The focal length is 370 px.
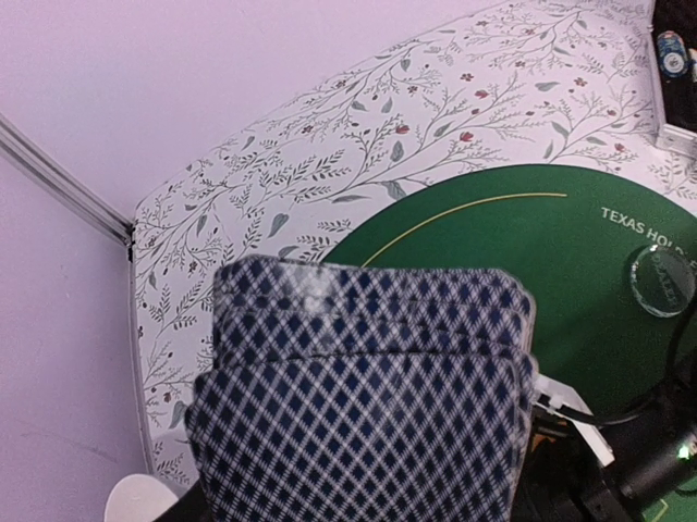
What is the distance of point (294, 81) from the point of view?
1.580 feet

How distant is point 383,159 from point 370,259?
0.396 ft

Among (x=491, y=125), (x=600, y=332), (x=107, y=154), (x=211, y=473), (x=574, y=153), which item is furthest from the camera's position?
(x=107, y=154)

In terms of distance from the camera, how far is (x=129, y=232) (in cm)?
53.6

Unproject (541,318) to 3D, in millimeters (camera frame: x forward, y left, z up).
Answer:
(253, -149, -47)

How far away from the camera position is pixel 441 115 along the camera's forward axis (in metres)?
0.39

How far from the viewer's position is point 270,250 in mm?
378

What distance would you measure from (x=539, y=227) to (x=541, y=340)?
0.10m

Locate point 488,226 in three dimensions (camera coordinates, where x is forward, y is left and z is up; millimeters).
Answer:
(305, -123, 26)

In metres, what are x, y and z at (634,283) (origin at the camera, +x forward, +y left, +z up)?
(0.232, -0.228, -0.021)

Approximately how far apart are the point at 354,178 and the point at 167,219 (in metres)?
0.27

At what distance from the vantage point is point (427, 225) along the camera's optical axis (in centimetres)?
32.6

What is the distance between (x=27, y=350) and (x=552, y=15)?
0.81m

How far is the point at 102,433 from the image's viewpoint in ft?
1.07

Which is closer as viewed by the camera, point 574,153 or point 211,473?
point 211,473

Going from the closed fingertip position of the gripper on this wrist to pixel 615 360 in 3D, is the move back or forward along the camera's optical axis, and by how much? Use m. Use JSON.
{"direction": "forward", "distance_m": 0.123}

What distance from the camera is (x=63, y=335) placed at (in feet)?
1.13

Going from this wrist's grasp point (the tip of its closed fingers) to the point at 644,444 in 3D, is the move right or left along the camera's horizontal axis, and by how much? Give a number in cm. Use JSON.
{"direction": "right", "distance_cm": 14.3}

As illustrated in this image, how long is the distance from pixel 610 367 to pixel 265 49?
51.1 centimetres

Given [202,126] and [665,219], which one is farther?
[202,126]

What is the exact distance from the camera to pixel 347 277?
6.7 centimetres

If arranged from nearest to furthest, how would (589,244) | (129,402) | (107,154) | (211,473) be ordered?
(211,473) → (589,244) → (129,402) → (107,154)

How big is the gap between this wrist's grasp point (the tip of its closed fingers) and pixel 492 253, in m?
0.24

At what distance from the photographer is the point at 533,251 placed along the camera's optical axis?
0.28 metres

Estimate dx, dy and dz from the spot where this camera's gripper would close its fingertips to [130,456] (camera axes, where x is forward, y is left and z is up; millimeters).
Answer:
(248, 253, -183)

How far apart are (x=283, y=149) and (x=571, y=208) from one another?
33.6 centimetres

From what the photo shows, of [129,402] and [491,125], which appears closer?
[491,125]
